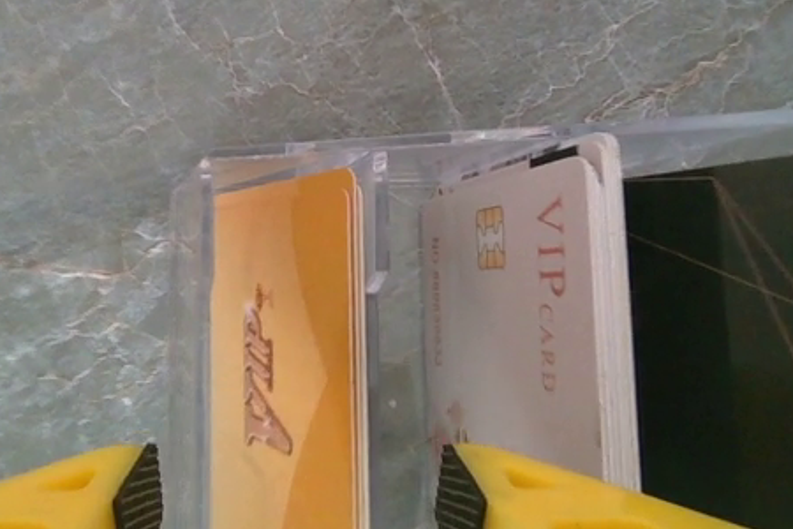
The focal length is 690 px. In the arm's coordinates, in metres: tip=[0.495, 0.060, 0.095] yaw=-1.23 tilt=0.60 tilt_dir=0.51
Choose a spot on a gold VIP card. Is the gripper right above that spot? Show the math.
Gold VIP card: at (288, 521)
Going straight down, the gripper lands at: (318, 438)
Gap right in the image ≈ -0.006 m
Gap up in the image ≈ -0.015 m
Image right, in the arm's axes = (cos(yaw), sin(yaw)) = (cos(-1.23), sin(-1.23)) = (0.334, -0.942)
Image up, in the arm's axes = (-sin(yaw), cos(yaw)) = (0.942, 0.334)
Move = gap right × image right + gap up × image up = -0.006 × (0.334, -0.942) + (-0.015) × (0.942, 0.334) = (-0.016, 0.001) m
New position = tip + move = (0.495, 0.060) + (-0.016, 0.001) = (0.479, 0.061) m
Distance to move = √((-0.016)² + 0.001²) = 0.016 m
Lined up (within 0.02 m)? 0.016 < 0.02, so yes
